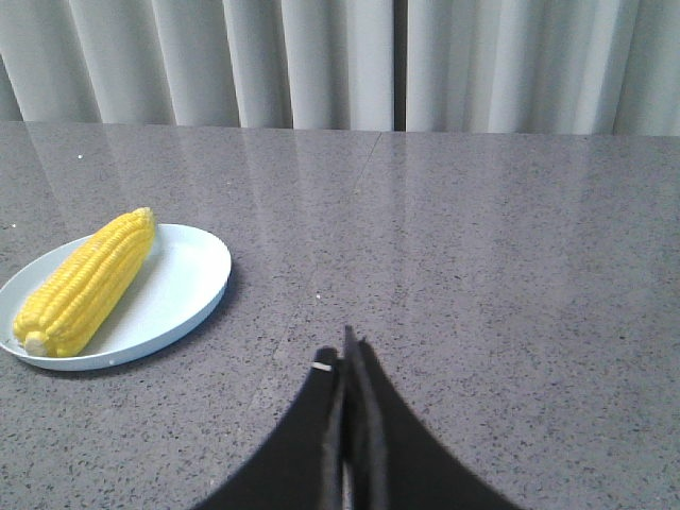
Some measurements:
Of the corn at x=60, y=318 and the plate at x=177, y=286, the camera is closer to the corn.
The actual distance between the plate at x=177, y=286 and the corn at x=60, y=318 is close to 0.105 m.
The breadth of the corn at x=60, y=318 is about 0.050 m.
